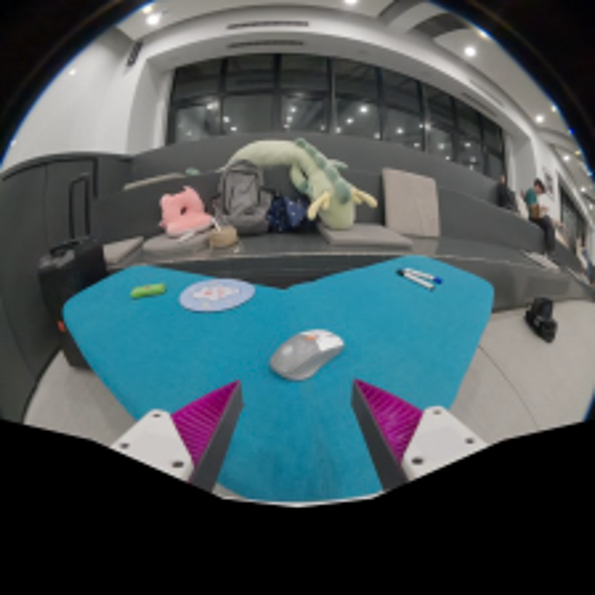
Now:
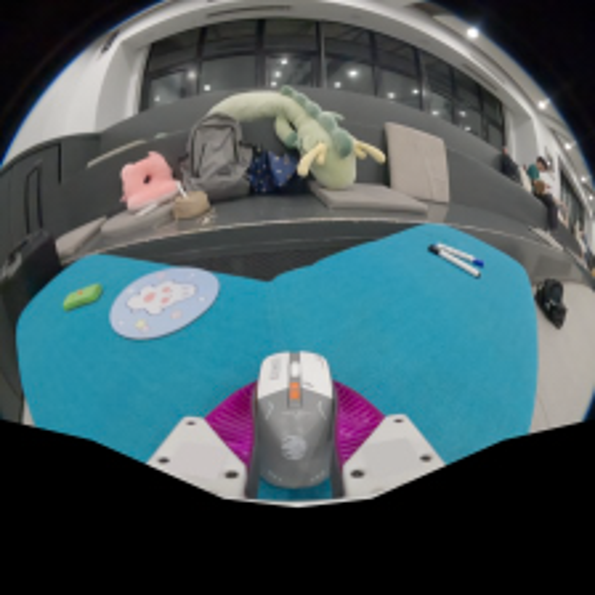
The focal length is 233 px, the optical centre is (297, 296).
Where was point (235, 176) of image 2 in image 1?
[257, 216]
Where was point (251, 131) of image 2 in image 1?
[270, 177]
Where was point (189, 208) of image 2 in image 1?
[222, 239]
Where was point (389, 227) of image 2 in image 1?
[375, 258]
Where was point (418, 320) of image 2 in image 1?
[372, 309]
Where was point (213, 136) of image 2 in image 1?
[241, 181]
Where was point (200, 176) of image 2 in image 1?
[230, 214]
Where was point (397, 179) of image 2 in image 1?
[390, 219]
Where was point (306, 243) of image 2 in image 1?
[312, 270]
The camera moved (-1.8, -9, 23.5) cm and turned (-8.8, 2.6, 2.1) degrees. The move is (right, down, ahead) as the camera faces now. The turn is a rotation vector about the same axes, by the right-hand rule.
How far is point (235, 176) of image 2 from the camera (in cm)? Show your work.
Match in image 1: (257, 216)
Lens distortion: too large to triangulate
Estimated depth ~ 88.1 cm
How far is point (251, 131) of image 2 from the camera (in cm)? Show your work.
Match in image 1: (270, 177)
Lens distortion: too large to triangulate
Estimated depth ~ 92.5 cm
